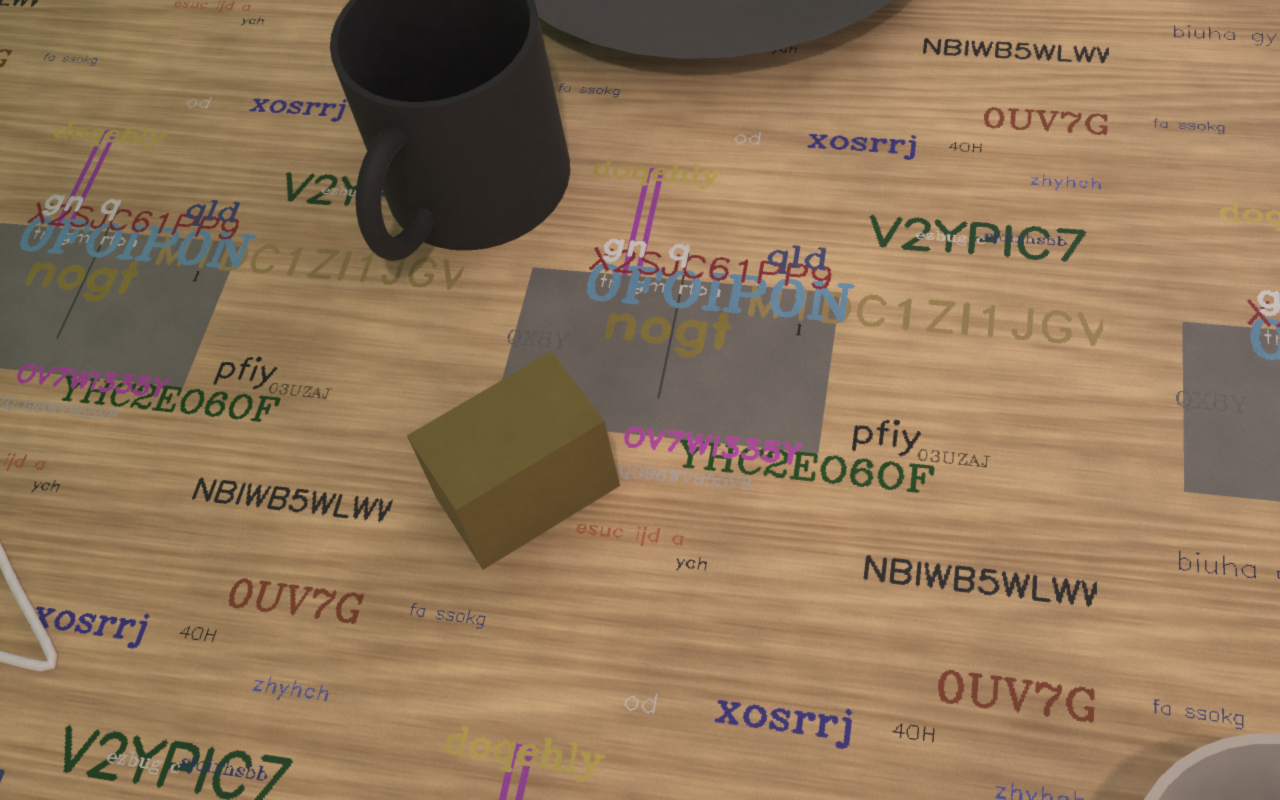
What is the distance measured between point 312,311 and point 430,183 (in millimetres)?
80

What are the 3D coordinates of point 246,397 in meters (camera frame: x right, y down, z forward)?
(-0.164, -0.001, 0.608)

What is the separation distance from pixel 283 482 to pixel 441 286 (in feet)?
0.360

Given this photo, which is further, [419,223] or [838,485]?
[419,223]

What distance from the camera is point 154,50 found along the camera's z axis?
0.728m

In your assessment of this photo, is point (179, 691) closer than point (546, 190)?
Yes

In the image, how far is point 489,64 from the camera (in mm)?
654

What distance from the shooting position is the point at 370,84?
0.627 metres

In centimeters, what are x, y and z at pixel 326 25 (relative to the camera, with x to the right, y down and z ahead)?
(-15.6, -18.6, 72.4)

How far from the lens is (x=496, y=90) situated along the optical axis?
568 millimetres

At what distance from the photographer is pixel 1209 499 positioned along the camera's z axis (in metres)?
0.537

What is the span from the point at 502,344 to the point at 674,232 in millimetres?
90

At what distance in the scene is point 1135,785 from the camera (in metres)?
0.485

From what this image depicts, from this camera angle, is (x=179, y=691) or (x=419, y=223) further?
(x=419, y=223)

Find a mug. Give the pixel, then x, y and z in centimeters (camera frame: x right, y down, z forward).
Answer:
(459,144), at (-7.2, -10.2, 58.1)

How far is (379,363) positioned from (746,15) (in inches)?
9.52

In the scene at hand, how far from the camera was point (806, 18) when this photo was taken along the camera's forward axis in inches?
26.38

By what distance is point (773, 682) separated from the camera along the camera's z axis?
51.7 cm
